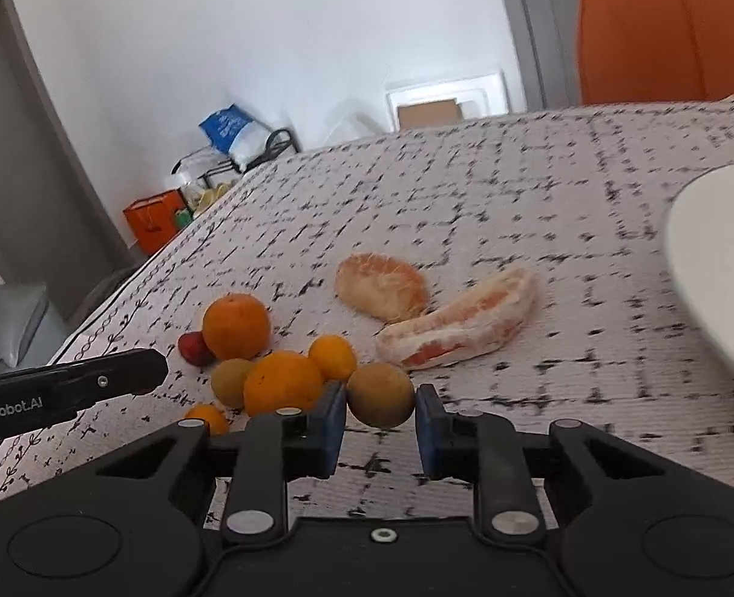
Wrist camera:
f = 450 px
From the viewpoint of this photo, point x=270, y=19 is 157.6 centimetres away.
The picture puts point x=207, y=458 at a depth of 8.5 centimetres.
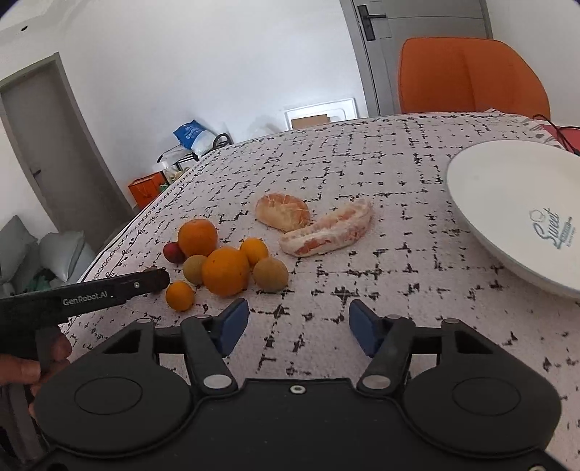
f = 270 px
From the viewpoint of this photo, point x=340, y=265 is 20.2 centimetres away.
The picture puts point x=343, y=154 at a depth of 34.9 centimetres.
